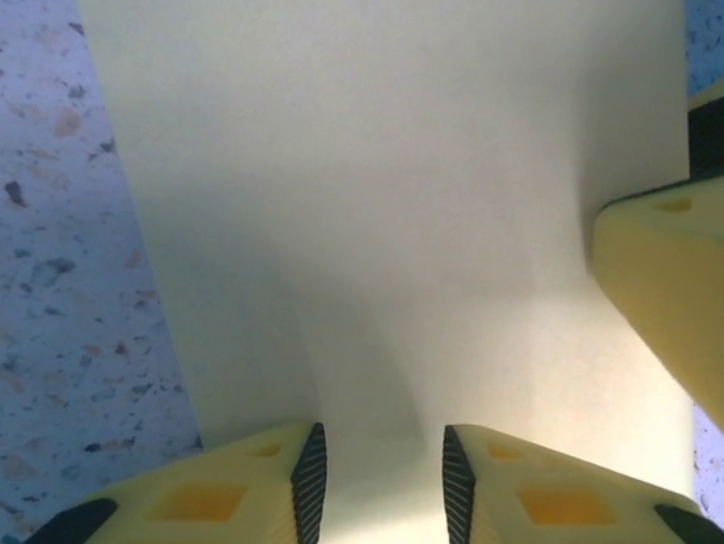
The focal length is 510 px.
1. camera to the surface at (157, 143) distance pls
about 0.08 meters
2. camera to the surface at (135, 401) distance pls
about 0.08 meters
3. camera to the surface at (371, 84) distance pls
about 0.09 meters
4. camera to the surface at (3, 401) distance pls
about 0.08 meters
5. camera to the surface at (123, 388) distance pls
about 0.08 meters
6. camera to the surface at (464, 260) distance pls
about 0.10 meters
